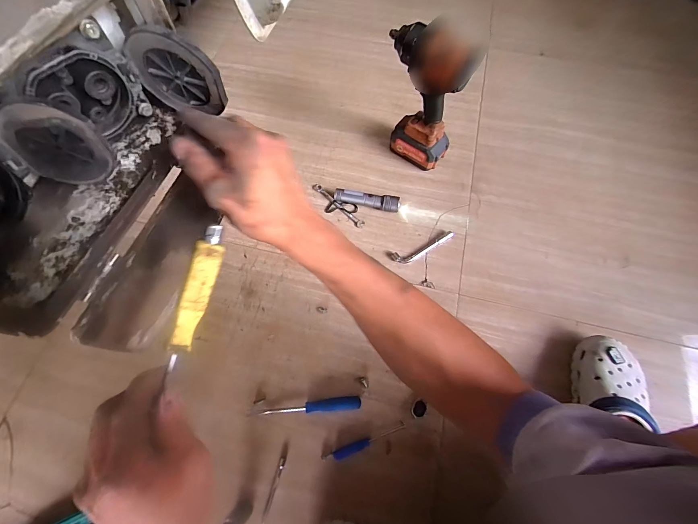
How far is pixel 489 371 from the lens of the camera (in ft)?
0.874

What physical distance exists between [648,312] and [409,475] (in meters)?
0.594

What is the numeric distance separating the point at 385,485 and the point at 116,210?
0.567 metres

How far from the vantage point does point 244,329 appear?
0.633m

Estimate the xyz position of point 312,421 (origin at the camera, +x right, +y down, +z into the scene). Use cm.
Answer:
(-6.6, 28.7, 56.6)

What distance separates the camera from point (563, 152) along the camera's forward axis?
69.7cm

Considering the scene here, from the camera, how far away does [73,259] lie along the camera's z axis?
0.830 feet

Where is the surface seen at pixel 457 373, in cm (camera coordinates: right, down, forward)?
(9.2, 9.3, 26.3)

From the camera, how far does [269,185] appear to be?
24.7 centimetres

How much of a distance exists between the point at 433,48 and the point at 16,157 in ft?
1.935

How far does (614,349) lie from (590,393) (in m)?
0.090

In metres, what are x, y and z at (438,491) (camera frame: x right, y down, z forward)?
(0.146, 0.371, 0.507)

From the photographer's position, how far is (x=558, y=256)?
66.1 cm

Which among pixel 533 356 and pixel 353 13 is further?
pixel 353 13

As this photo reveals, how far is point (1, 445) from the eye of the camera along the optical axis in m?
0.565

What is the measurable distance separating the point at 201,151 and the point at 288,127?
1.903 feet

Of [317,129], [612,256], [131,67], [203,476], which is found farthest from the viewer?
[317,129]

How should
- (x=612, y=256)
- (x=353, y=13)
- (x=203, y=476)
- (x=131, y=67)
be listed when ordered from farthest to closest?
(x=353, y=13), (x=612, y=256), (x=131, y=67), (x=203, y=476)

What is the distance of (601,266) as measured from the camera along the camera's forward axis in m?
0.648

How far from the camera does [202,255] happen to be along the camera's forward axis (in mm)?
234

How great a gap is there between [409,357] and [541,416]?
106 millimetres

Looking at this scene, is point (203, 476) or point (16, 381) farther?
point (16, 381)

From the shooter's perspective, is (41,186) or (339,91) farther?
(339,91)
